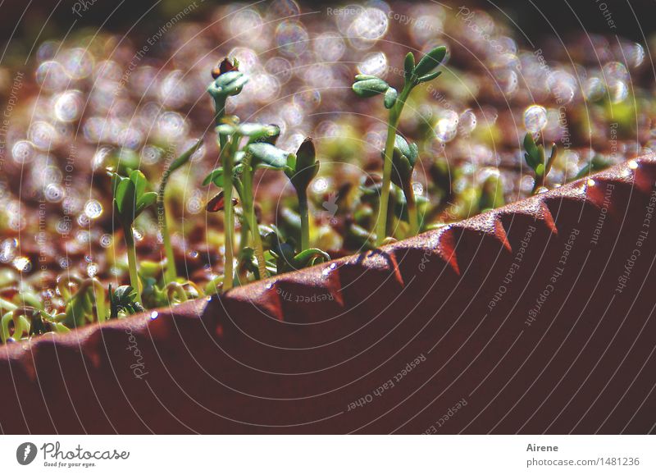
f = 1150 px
Query: Check whether the distance from the camera to the spot at 169,366 is below 30 centimeters.
A) Yes B) No
Result: A)
Query: How far does the green seedling seen at 395,115 lie from the point of view of this shot?
A) 4.2 centimeters B) 8.4 centimeters C) 17.1 centimeters
Result: C)
Query: Based on this photo, what's the distance between the spot at 611,384 and the spot at 25,373?
A) 18.8 centimeters B) 8.6 centimeters
Result: B)
Query: Quick one: depth of the green leaf seen at 302,166?
A) 9.1 centimeters B) 17.1 centimeters
Result: B)
